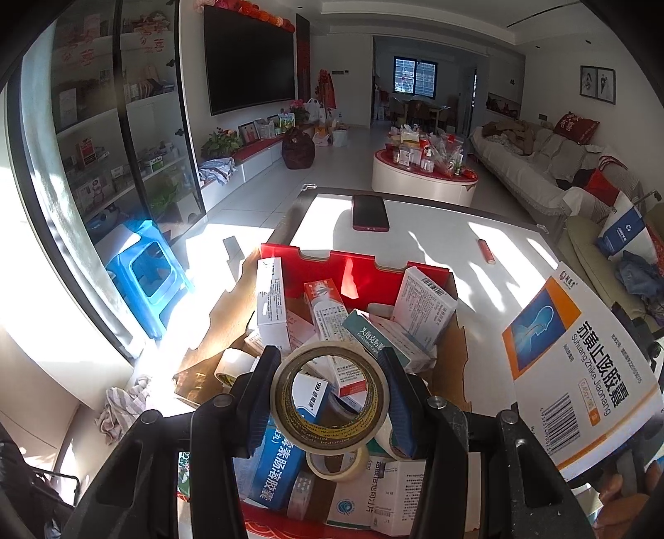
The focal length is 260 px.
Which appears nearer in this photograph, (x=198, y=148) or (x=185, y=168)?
(x=185, y=168)

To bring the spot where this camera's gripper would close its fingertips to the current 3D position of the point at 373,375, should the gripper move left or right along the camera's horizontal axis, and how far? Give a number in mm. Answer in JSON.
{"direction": "right", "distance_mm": 19}

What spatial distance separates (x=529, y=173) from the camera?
1549mm

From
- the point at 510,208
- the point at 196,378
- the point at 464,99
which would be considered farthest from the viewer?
the point at 464,99

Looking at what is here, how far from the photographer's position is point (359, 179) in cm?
216.4

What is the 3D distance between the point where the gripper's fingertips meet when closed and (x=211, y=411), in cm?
7.2

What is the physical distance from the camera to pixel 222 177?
5.107 feet

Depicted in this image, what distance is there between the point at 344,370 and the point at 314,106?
394.5cm

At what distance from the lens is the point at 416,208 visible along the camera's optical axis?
588mm

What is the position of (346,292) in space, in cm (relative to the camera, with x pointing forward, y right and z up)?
(33.3, 2.5, -0.8)

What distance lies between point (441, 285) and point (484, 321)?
12.8 cm

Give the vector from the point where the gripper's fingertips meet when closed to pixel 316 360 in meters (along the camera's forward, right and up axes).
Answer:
(0.118, -0.011, -0.040)

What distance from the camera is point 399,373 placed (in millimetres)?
93

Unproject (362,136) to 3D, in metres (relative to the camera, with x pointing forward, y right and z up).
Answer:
(3.751, 0.576, 2.528)

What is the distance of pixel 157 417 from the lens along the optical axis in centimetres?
6.3

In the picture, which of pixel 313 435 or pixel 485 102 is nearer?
pixel 313 435

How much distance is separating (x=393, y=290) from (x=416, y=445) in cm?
26.1

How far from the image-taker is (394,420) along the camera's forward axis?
8.5 cm

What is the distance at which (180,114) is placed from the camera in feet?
3.530

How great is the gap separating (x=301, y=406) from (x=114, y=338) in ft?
3.176

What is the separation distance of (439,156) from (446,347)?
1.505 meters

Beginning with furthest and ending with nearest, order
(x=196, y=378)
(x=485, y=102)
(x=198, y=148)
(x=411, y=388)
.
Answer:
1. (x=485, y=102)
2. (x=198, y=148)
3. (x=196, y=378)
4. (x=411, y=388)

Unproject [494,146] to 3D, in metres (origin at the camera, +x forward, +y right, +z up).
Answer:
(2.266, 2.024, 1.708)

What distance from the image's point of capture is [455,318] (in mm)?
242

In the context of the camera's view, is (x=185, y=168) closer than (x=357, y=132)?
Yes

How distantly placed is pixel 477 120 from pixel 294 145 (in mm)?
4324

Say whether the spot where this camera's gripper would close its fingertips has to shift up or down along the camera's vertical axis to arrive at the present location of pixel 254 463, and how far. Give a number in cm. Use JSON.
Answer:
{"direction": "down", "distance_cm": 11.3}
